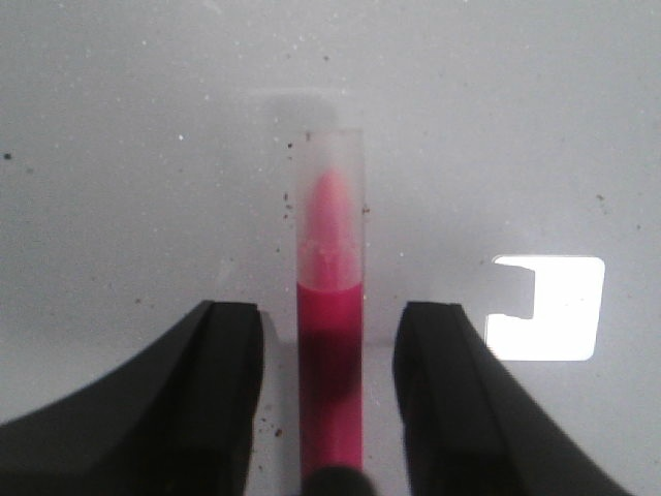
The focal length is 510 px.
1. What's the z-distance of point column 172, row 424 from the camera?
~7.7 cm
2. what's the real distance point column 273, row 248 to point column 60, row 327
~5.8 cm
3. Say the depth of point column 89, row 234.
~12.4 cm
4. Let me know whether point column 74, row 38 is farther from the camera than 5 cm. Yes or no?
Yes
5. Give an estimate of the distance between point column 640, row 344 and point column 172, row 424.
~11.4 cm
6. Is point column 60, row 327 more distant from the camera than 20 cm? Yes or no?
No
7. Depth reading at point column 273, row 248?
~12.4 cm
